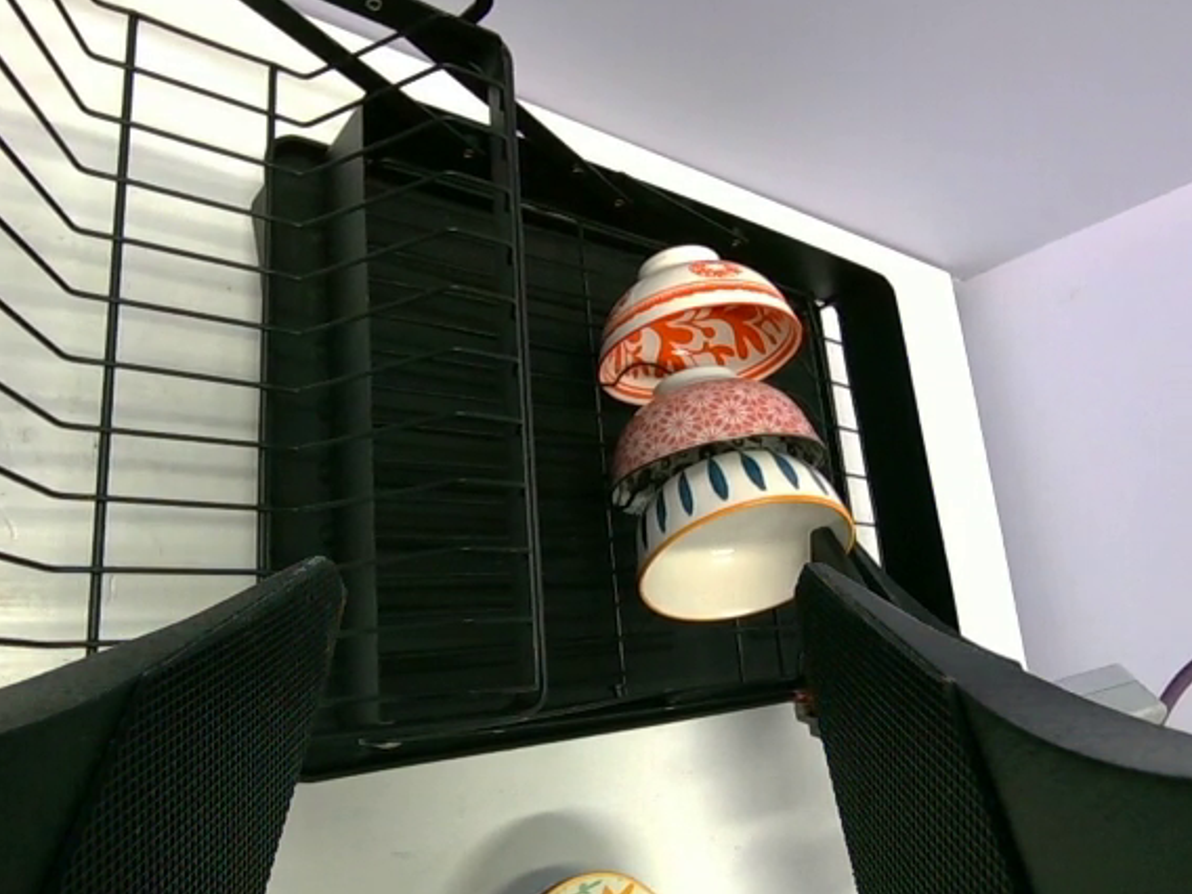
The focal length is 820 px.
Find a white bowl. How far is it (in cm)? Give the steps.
Pixel: (722, 531)
Endpoints: (638, 584), (831, 487)
Apparent span = sqrt((831 - 638)^2 + (584 - 487)^2) = 216 px
Real span ≈ 10.6 cm
Distance from the camera = focal length * real span / apparent span = 820 * 10.6 / 216 = 40.2 cm
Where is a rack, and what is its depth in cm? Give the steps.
Pixel: (271, 315)
Endpoints: (441, 13), (441, 756)
Apparent span = 756 - 13 = 743 px
Real span ≈ 33.2 cm
Distance from the camera = focal length * real span / apparent span = 820 * 33.2 / 743 = 36.6 cm
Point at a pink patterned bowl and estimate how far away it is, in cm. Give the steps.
Pixel: (706, 412)
Endpoints: (615, 452), (796, 406)
Apparent span = sqrt((796 - 615)^2 + (452 - 406)^2) = 187 px
Real span ≈ 9.4 cm
Distance from the camera = focal length * real span / apparent span = 820 * 9.4 / 187 = 41.2 cm
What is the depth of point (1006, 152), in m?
0.677
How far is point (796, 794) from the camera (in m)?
0.573
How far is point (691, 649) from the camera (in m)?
0.485
